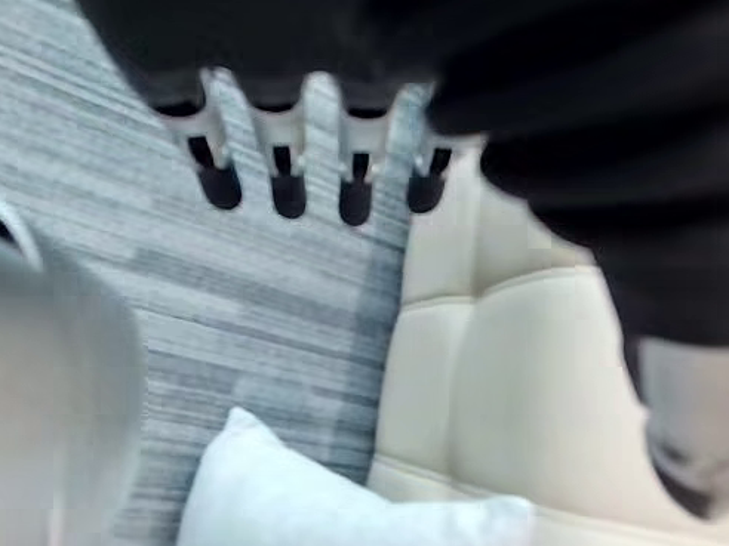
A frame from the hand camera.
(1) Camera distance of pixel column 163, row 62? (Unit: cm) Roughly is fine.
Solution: 8
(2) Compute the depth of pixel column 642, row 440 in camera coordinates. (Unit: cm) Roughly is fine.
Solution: 29
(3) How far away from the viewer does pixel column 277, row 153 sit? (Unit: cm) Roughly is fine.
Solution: 16
